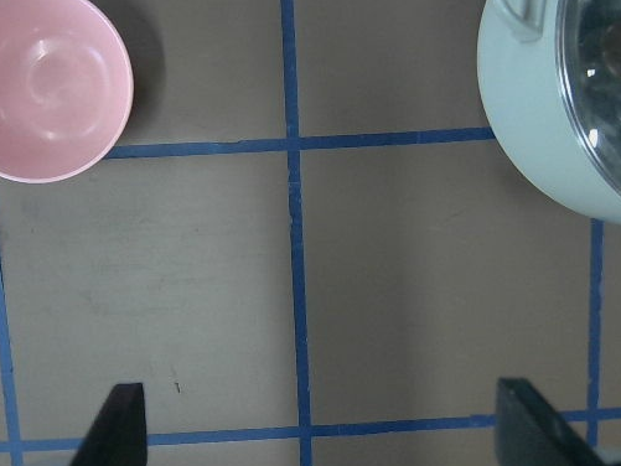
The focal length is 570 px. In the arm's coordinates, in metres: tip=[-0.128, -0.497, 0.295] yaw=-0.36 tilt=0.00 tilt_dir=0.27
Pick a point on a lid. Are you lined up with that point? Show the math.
Lid: at (610, 36)
Spot straight below the gripper: (285, 222)
Offset right in the picture ≈ 0.226 m
Offset up in the picture ≈ 0.137 m
Picture right, in the arm's axes = (cos(yaw), sin(yaw)) = (cos(-0.36), sin(-0.36)) = (0.936, -0.352)
Picture up, in the arm's axes = (-sin(yaw), cos(yaw)) = (0.352, 0.936)
Move = offset right × picture right + offset up × picture up = 0.226 × (0.936, -0.352) + 0.137 × (0.352, 0.936) = (0.260, 0.049) m
Target = tip + move = (-0.128, -0.497) + (0.260, 0.049) = (0.132, -0.448) m
Length of the move = √(0.260² + 0.049²) = 0.265 m
Lined up (within 0.02 m)? 0.265 ≥ 0.02, so no
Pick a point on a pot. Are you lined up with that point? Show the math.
Pot: at (572, 25)
Spot straight below the gripper: (285, 222)
Offset right in the picture ≈ 0.150 m
Offset up in the picture ≈ 0.128 m
Picture right, in the arm's axes = (cos(yaw), sin(yaw)) = (cos(-0.36), sin(-0.36)) = (0.936, -0.352)
Picture up, in the arm's axes = (-sin(yaw), cos(yaw)) = (0.352, 0.936)
Move = offset right × picture right + offset up × picture up = 0.150 × (0.936, -0.352) + 0.128 × (0.352, 0.936) = (0.185, 0.067) m
Target = tip + move = (-0.128, -0.497) + (0.185, 0.067) = (0.057, -0.430) m
Length of the move = √(0.185² + 0.067²) = 0.197 m
Lined up (within 0.02 m)? 0.197 ≥ 0.02, so no
